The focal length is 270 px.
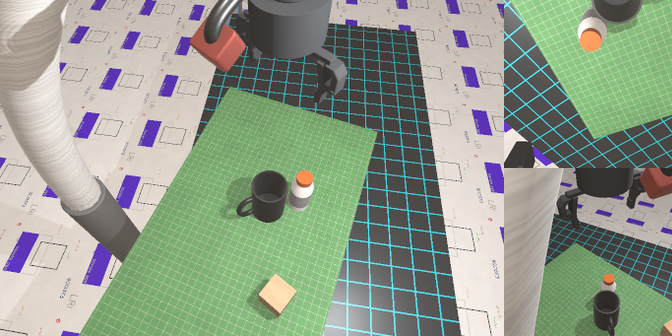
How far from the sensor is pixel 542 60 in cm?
50.7

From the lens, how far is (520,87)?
0.542 metres

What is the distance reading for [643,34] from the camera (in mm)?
461

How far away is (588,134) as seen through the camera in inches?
23.26

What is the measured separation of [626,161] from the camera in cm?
62.5

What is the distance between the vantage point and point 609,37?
47.0 cm

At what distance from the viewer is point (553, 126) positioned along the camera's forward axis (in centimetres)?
58.8

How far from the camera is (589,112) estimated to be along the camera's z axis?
55.9 cm

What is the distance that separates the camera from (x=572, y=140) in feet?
1.983
